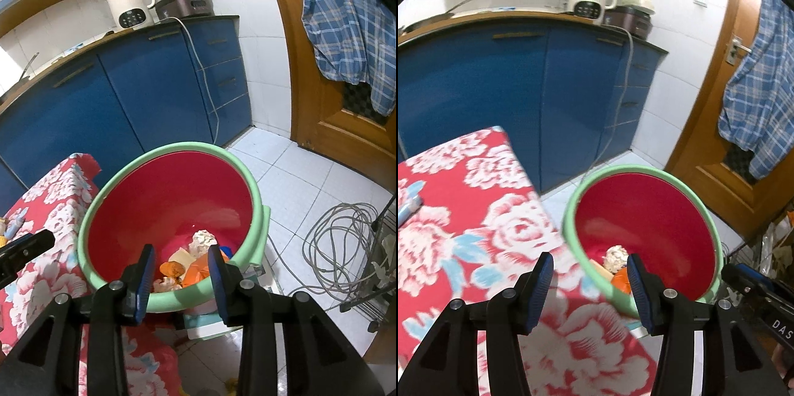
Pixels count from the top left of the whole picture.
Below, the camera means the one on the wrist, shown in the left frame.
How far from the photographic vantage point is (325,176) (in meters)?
0.82

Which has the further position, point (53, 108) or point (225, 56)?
point (225, 56)

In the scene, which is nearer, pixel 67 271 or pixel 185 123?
pixel 67 271

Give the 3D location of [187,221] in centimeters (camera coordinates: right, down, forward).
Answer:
(-2.2, 5.2, 41.7)

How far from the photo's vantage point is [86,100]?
0.49m

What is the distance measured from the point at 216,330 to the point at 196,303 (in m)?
0.25

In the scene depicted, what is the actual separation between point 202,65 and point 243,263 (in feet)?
2.88

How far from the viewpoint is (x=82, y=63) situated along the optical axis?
0.41 meters

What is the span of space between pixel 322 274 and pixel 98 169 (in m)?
0.85

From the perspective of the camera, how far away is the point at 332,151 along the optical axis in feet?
2.66

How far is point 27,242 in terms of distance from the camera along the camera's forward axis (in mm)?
105

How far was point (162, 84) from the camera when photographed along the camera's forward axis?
0.65 meters

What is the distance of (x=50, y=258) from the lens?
0.19m

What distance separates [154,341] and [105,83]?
0.72 metres

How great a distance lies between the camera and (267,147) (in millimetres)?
1055

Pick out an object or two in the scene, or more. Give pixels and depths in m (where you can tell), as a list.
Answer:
- plaid shirt (357,42)
- grey cable coil (342,243)
- crumpled whitish paper ball (202,240): 0.410 m

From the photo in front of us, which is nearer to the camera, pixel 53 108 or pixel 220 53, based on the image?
pixel 53 108

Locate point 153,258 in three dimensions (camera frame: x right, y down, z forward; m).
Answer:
(-0.026, 0.035, 0.104)
